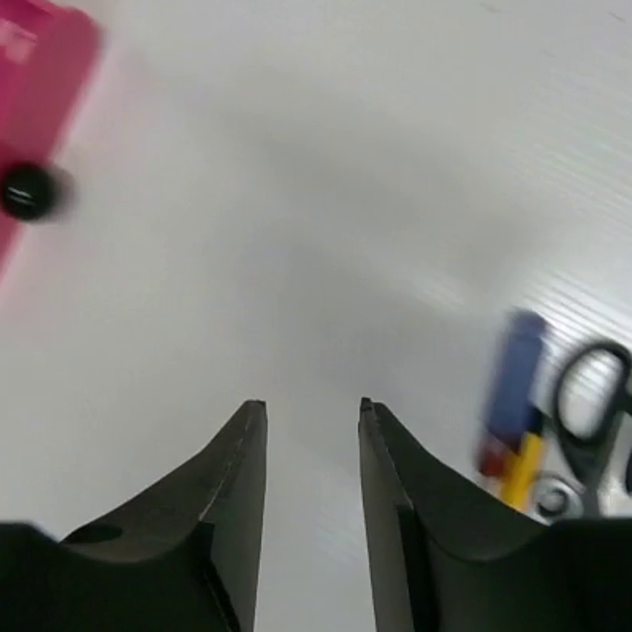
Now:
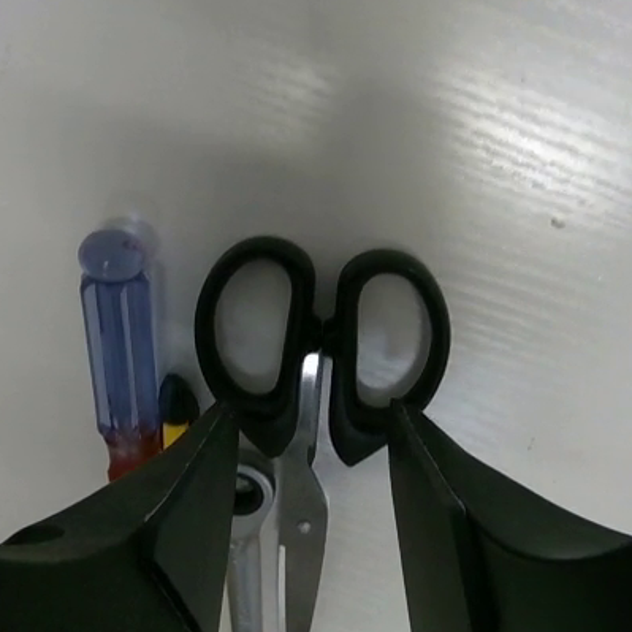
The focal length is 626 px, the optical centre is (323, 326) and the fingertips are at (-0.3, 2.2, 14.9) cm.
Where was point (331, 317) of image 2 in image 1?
out of view
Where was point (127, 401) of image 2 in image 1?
[507, 414]
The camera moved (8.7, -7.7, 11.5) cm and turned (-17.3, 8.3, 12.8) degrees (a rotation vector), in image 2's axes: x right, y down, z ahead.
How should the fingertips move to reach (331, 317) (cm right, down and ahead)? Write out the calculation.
In image 1: out of view, so can't triangulate
Depth ~ 15.8 cm
Right of the camera = (x - centre x) * depth / focal length = (331 - 323) * 15.8 / 626 = 0.2 cm
Down from the camera = (y - centre y) * depth / focal length = (317 - 326) * 15.8 / 626 = -0.2 cm
Offset = (right, down, depth) - fingertips = (0.2, -0.2, 15.8) - (-0.3, 2.2, 14.9) = (0.5, -2.4, 0.9) cm
Would closing now pinch that exact spot? no
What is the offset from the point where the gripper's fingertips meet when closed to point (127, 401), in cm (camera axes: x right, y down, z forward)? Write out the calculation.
In image 1: (507, 414)
Lens distortion: small
With the camera's turn undone = (507, 414) rotated by (17.3, -8.3, -12.8) degrees = (407, 193)
Disparity in x = 407 - 127 = 280 px
Pixels from centre = 407 - 323 = 84 px
Depth = (focal length * move right - pixels from centre * move ahead) / disparity = (626 * 8.7 - 84 * 11.5) / 280 = (5446.2 - 966) / 280 = 4480.2 / 280 = 16.0 cm
Right of the camera = (x - centre x) * depth / focal length = (127 - 323) * 16.0 / 626 = -5.0 cm
Down from the camera = (y - centre y) * depth / focal length = (401 - 326) * 16.0 / 626 = 1.9 cm
Offset = (right, down, depth) - fingertips = (-5.0, 1.9, 16.0) - (-0.3, 2.2, 14.9) = (-4.7, -0.3, 1.1) cm
Would closing now pinch that exact spot? maybe
